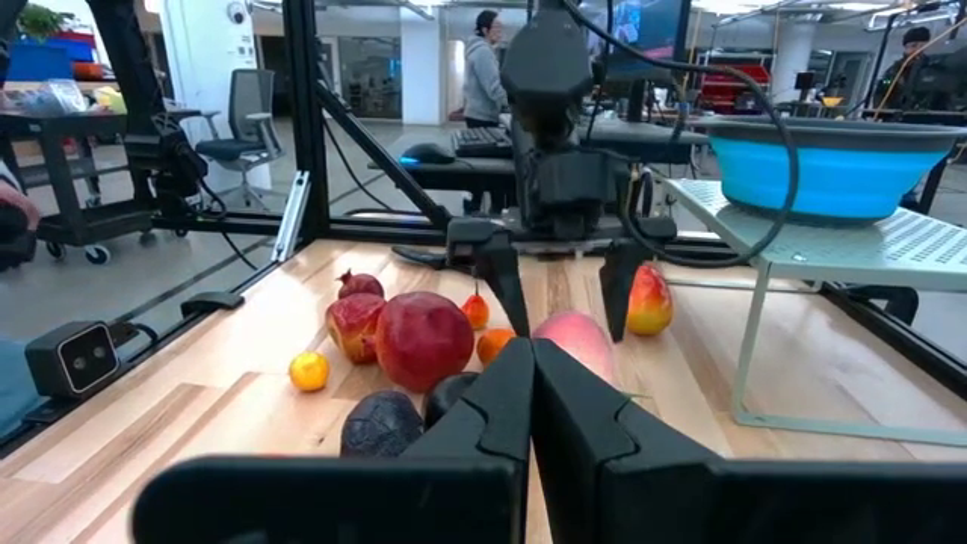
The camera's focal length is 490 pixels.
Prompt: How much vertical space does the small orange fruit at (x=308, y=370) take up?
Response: 27mm

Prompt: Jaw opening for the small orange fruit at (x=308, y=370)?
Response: 30mm

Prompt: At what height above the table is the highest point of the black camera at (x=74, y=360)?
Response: 54mm

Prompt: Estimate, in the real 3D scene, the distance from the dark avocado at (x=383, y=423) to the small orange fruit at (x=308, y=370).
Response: 133mm

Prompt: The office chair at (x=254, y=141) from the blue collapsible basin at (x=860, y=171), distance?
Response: 3850mm

